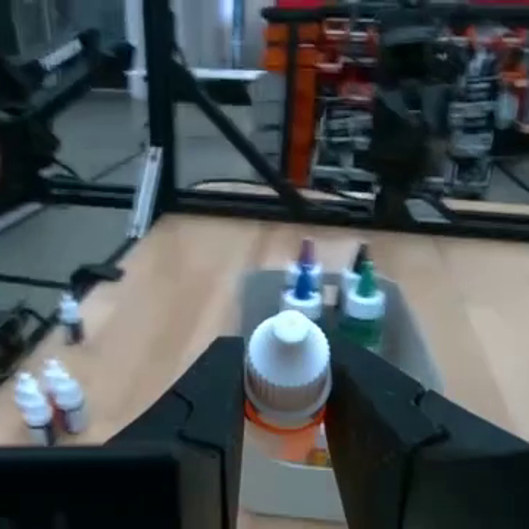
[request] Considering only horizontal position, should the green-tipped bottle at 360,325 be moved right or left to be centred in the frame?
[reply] left
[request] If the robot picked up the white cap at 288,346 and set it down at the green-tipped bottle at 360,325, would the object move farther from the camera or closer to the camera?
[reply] farther
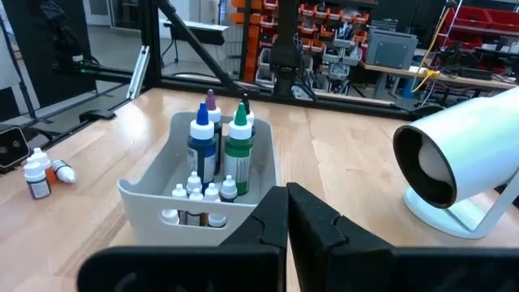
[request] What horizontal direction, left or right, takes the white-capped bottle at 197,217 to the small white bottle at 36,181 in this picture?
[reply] left
